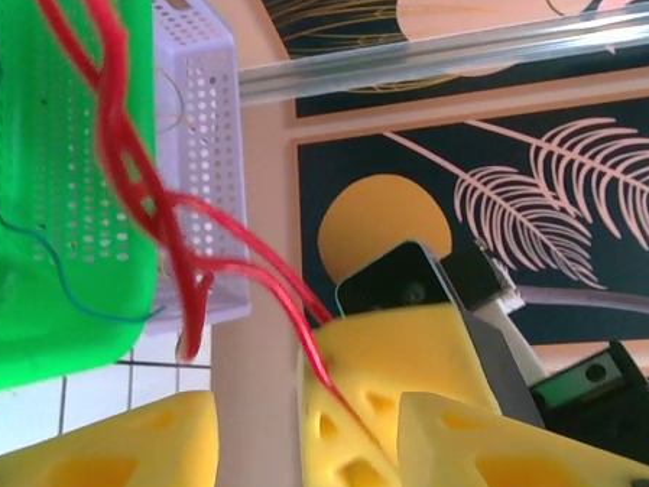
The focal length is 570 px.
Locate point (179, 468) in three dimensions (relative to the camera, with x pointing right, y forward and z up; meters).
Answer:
(-0.018, 0.071, -0.028)

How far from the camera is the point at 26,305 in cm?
38.0

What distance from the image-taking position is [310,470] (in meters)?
0.13

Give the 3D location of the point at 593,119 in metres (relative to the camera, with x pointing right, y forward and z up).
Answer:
(0.355, 0.760, 0.165)

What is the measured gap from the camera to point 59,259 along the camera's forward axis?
1.301 ft

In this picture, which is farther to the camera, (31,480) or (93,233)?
(93,233)

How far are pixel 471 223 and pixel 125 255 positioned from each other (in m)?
0.50

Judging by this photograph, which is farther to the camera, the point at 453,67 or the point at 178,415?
the point at 453,67

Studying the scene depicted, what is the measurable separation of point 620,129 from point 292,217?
452 millimetres

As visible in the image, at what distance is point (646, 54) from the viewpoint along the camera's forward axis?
0.76 meters

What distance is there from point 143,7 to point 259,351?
1.596 feet

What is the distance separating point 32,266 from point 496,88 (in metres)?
0.65

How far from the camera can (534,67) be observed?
79.2 centimetres

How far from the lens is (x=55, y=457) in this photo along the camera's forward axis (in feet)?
0.23

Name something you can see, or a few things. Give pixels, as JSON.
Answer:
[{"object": "red cable", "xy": [139, 175]}]

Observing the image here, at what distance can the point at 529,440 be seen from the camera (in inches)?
2.99

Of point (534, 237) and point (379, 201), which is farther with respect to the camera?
point (379, 201)

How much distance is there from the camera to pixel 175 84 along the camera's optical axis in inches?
26.68
